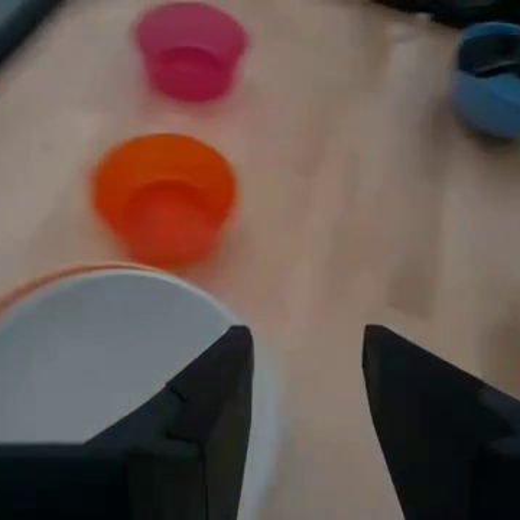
Operator: To set a cup down as far from the orange bowl at column 162, row 187 as possible, which side of the image should it go on, right or left?
Robot: right
Operator: If only the left half of the picture were kept, would the orange bowl at column 162, row 187 be cropped out?
Robot: no
